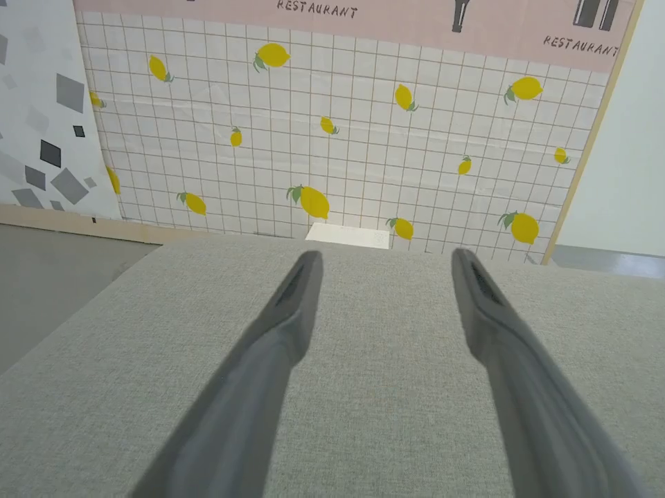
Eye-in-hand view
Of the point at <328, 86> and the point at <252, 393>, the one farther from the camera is the point at <328, 86>.
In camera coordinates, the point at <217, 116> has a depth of 85 cm.
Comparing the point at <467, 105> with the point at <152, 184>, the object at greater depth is the point at <152, 184>.
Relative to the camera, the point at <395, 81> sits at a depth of 75 cm.
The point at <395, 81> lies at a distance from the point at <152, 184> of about 71 cm.
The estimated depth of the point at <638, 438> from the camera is 20 cm.
